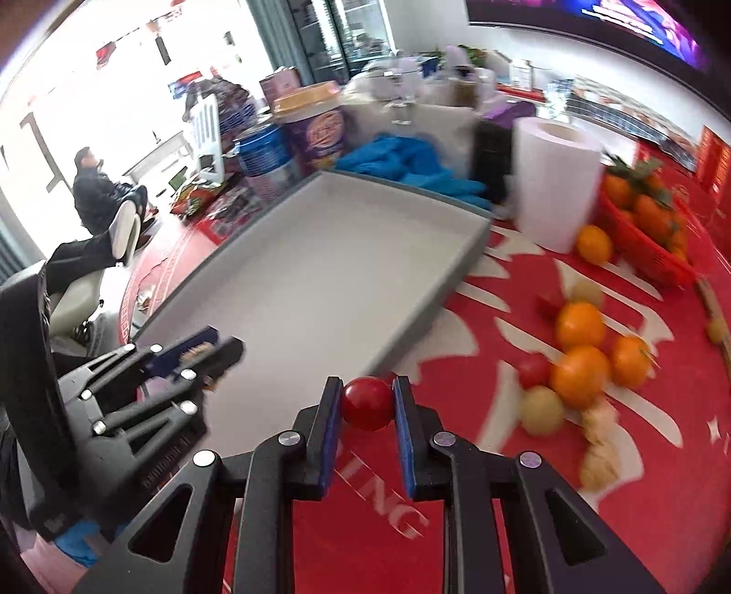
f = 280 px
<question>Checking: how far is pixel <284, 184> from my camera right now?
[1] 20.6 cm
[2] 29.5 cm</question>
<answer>[2] 29.5 cm</answer>
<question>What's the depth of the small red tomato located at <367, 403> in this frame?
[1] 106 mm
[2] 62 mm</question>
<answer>[1] 106 mm</answer>
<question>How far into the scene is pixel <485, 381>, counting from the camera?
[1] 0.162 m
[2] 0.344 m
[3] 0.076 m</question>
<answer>[1] 0.162 m</answer>
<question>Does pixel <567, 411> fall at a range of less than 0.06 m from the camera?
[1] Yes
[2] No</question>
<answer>[2] No</answer>
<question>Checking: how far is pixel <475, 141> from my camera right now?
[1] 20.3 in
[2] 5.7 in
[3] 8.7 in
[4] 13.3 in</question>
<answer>[3] 8.7 in</answer>
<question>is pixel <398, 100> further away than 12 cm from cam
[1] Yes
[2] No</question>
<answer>[1] Yes</answer>
